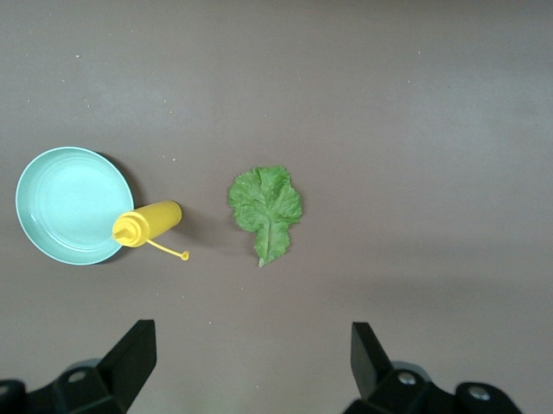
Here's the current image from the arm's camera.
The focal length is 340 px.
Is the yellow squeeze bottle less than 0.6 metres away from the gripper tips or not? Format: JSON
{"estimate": true}
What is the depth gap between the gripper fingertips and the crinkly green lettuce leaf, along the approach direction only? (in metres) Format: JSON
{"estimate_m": 0.389}
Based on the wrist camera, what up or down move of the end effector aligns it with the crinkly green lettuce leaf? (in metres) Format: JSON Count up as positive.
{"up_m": 0.014}
